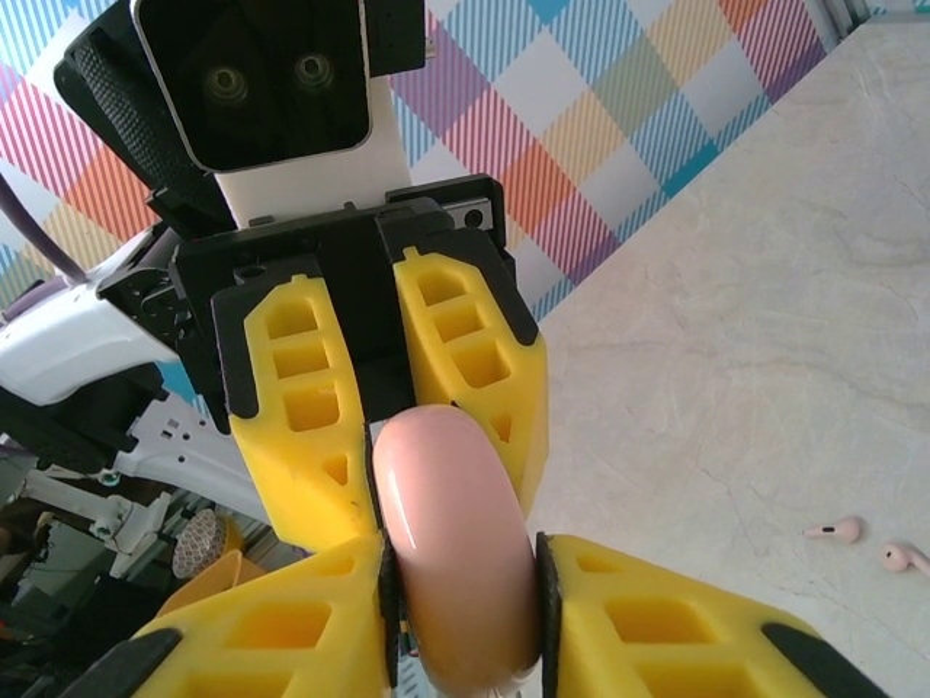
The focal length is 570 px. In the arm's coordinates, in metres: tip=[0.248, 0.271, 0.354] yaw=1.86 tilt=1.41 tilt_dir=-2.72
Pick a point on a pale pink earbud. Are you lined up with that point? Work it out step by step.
Pale pink earbud: pixel (898, 559)
Where the gripper would land, going straight down: (467, 566)
Offset right in the image ≈ 0.054 m
Offset up in the image ≈ 0.134 m
Image right, in the arm's axes = (cos(yaw), sin(yaw)) = (cos(1.86), sin(1.86)) = (-0.285, 0.958)
Image up, in the arm's axes = (-sin(yaw), cos(yaw)) = (-0.958, -0.285)
Move = offset right × image right + offset up × image up = 0.054 × (-0.285, 0.958) + 0.134 × (-0.958, -0.285) = (-0.144, 0.014) m
Target = tip + move = (0.248, 0.271) + (-0.144, 0.014) = (0.104, 0.285) m
Distance to move = √((-0.144)² + 0.014²) = 0.145 m
Lined up (within 0.02 m)? 0.145 ≥ 0.02, so no
